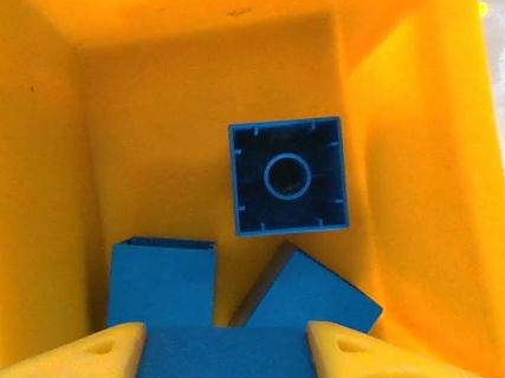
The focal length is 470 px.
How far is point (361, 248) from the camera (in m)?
0.17
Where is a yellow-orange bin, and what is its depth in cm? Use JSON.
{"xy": [108, 25], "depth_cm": 15.6}
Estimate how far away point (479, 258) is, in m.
0.10
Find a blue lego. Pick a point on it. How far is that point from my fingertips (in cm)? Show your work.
Where the fingertips would meet: at (220, 348), depth ≈ 9.3 cm
Blue lego: at (286, 164), depth ≈ 13.9 cm
Ahead = object depth - fingertip depth = 13.9 - 9.3 = 4.6 cm
Right of the fingertips ≈ 2.0 cm
Down from the fingertips ≈ -3.8 cm
Straight-line distance = √(ahead² + right² + down²) = √(4.6² + 2.0² + (-3.8)²) = 6.3 cm
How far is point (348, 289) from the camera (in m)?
0.14
